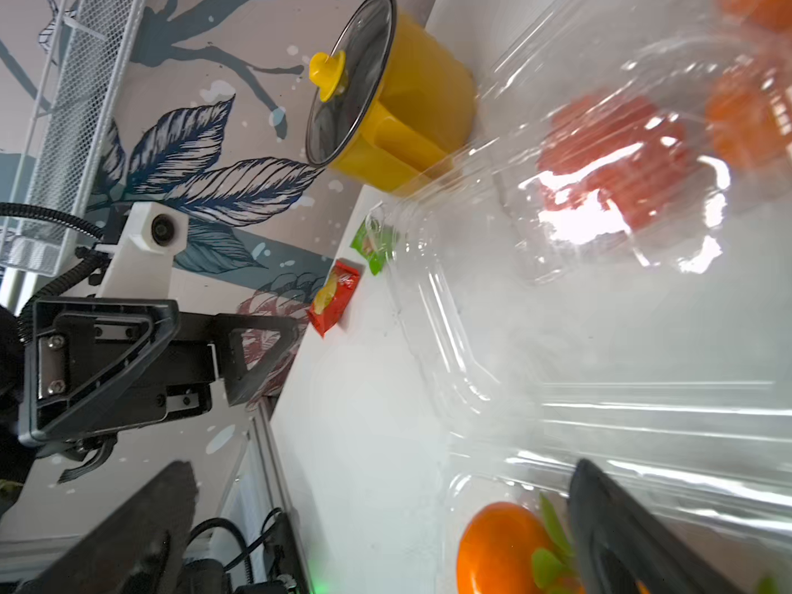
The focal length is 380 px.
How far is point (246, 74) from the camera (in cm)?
52.0
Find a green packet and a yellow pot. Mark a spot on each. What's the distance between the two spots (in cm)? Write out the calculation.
Green packet: pixel (373, 242), depth ≈ 47.8 cm
Yellow pot: pixel (396, 100), depth ≈ 32.5 cm
Gap across the image ≈ 10.9 cm
Depth gap = 47.8 − 32.5 = 15.3 cm
Straight-line distance = √(gap across the image² + depth gap²) = √(10.9² + 15.3²) = 18.8 cm
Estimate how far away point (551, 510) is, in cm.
21.7
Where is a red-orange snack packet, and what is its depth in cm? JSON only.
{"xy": [332, 295], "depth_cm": 50.4}
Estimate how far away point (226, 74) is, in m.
0.510
